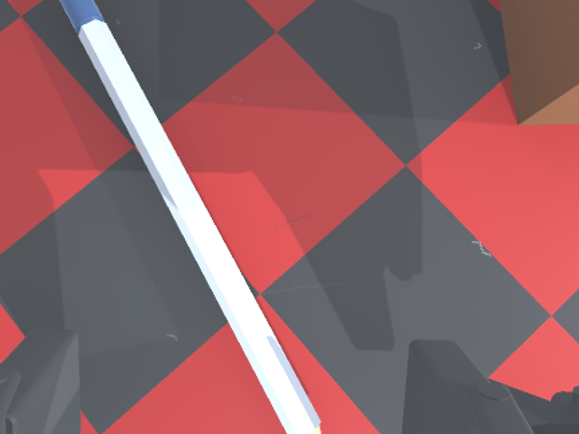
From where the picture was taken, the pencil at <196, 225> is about 4.9 inches away.
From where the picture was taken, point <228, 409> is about 5.0 inches away.
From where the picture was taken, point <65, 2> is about 5.2 inches away.
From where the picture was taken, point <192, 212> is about 5.0 inches away.
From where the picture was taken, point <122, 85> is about 5.1 inches away.
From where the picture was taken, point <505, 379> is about 5.2 inches away.
